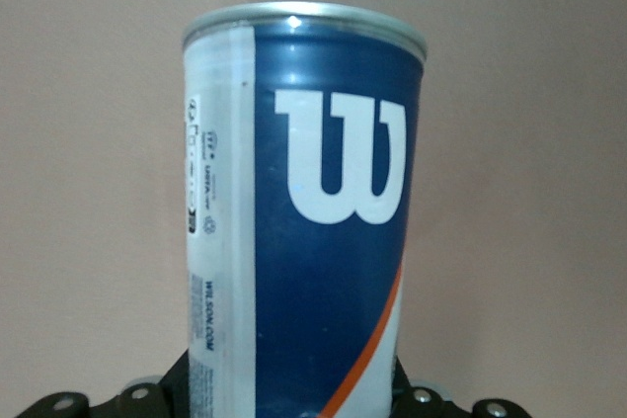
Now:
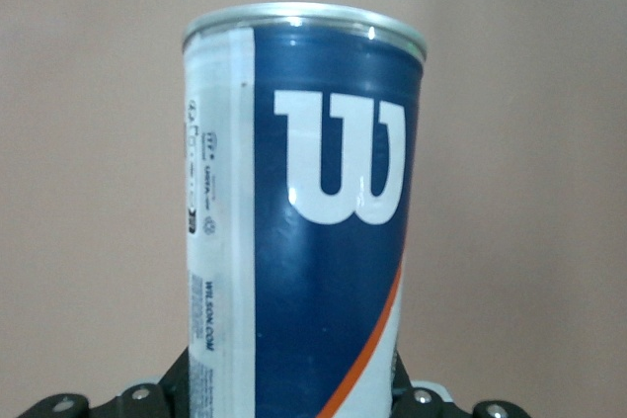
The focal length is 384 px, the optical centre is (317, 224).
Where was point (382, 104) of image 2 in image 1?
moved
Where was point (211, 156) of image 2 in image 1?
moved
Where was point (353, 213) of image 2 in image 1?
moved
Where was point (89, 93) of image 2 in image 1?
out of view
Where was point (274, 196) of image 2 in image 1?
moved
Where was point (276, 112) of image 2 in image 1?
moved
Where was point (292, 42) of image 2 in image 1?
moved
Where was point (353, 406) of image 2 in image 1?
moved
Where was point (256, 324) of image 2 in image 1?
moved
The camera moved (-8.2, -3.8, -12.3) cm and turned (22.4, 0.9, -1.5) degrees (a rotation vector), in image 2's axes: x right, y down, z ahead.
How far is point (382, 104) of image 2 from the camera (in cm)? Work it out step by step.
Same point in image 1: it moved, so can't triangulate
Estimated depth ~ 8.9 cm
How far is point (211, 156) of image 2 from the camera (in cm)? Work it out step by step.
Same point in image 1: it moved, so can't triangulate
Estimated depth ~ 9.1 cm
